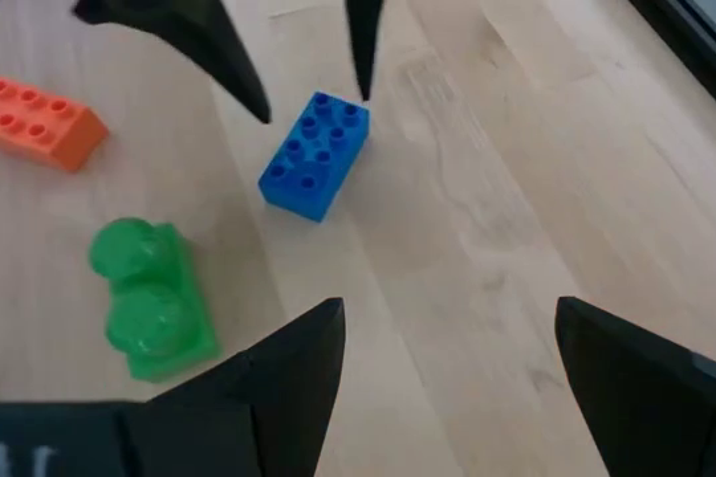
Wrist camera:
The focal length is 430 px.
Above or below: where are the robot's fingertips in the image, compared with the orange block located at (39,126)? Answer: below
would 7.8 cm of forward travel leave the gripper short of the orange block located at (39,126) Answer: yes
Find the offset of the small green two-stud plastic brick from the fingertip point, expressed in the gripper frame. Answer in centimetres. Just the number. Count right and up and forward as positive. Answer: -10.1, -2.9, 3.9
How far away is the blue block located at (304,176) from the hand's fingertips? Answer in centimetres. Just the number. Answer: 12.1
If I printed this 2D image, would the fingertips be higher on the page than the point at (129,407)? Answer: yes
